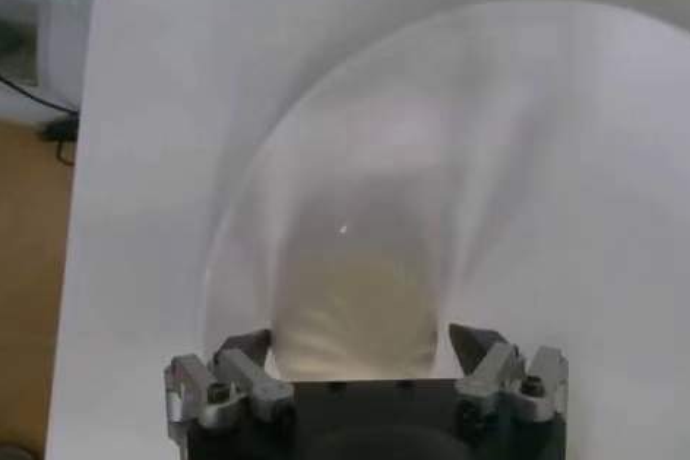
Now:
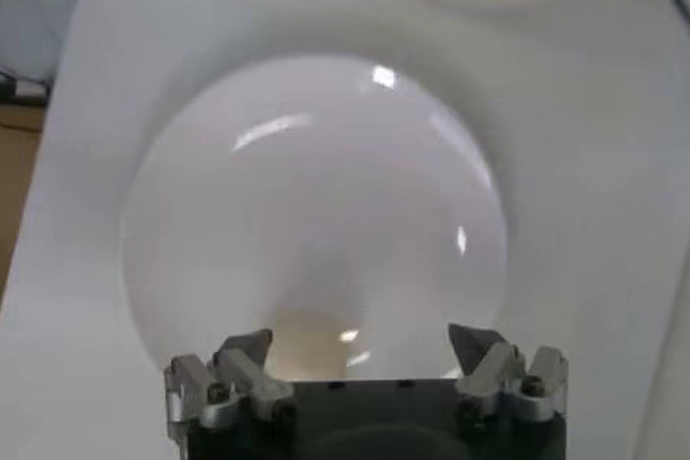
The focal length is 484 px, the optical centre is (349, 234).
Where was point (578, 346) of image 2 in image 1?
out of view
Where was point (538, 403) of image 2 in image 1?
on the gripper
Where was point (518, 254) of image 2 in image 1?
out of view
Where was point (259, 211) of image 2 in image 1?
[406, 272]
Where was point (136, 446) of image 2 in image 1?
out of view
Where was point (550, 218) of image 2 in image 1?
out of view
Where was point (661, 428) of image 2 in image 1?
out of view
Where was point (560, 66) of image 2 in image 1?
out of view
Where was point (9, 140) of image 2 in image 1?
hidden
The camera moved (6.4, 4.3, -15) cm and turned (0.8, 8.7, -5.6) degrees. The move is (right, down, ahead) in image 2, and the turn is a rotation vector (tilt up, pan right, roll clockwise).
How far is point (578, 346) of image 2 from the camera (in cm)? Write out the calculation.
Same point in image 1: out of view, so can't triangulate
Depth by eye ≈ 46.9 cm
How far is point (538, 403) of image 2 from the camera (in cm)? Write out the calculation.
Same point in image 1: it moves with the camera, so can't triangulate
Depth by eye ≈ 15.1 cm
